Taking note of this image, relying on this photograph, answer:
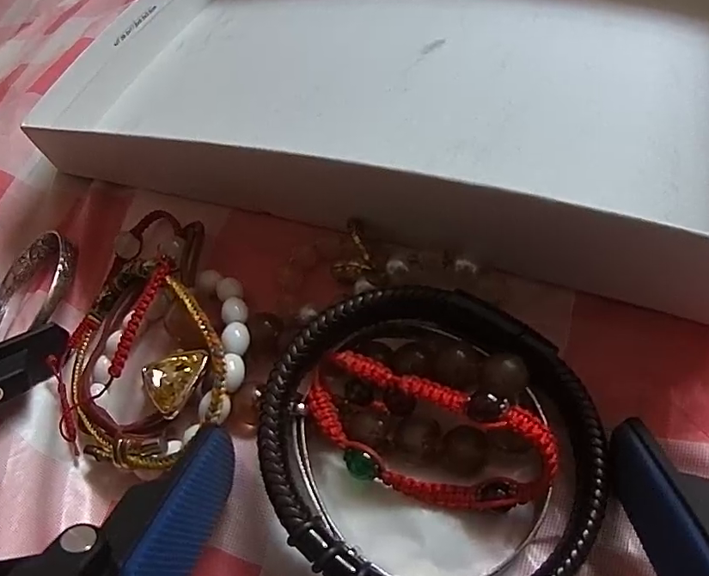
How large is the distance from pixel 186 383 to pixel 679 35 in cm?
21.2

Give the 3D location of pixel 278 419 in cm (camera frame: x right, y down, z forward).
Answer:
(-1.7, 2.9, 11.5)

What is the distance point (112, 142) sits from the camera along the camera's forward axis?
0.174 m

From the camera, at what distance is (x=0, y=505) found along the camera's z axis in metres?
0.125

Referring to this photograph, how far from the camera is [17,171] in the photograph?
0.240 metres

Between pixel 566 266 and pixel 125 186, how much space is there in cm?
17.8

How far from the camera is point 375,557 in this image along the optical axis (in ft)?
0.347

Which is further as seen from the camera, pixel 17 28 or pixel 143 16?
pixel 17 28

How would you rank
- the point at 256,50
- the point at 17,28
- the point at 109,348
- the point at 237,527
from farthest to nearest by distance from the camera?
the point at 17,28 > the point at 256,50 > the point at 109,348 > the point at 237,527

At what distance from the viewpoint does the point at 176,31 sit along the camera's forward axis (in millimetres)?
270

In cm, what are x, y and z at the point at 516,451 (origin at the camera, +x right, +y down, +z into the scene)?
(3.5, 3.6, 10.7)

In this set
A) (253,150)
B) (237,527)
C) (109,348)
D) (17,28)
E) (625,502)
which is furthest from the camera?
(17,28)

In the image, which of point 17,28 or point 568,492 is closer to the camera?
point 568,492

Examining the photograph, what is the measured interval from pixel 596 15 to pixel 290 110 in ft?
0.428

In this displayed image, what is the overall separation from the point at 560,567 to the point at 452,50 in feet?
0.589

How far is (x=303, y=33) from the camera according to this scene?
0.741 ft

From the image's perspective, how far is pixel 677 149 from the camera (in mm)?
137

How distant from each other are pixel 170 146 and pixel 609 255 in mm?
130

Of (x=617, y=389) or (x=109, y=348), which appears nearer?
(x=617, y=389)

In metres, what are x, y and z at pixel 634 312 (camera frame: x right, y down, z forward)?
(0.070, 0.006, 0.119)

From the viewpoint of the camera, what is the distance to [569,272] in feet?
0.392

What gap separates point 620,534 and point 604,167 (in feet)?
0.340

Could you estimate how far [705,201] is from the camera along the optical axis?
0.126 metres
